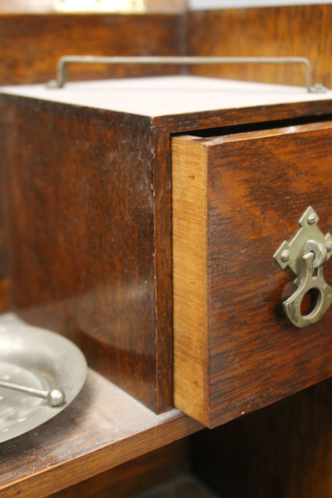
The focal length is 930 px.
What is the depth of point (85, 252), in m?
0.476
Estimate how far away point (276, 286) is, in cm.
43.1
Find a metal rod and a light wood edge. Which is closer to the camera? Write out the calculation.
Metal rod: at (179, 61), depth ≈ 50.6 cm
Light wood edge: at (189, 278), depth ≈ 41.6 cm
Comparison: 41.6 < 50.6
Closer: light wood edge
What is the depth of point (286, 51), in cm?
53.5
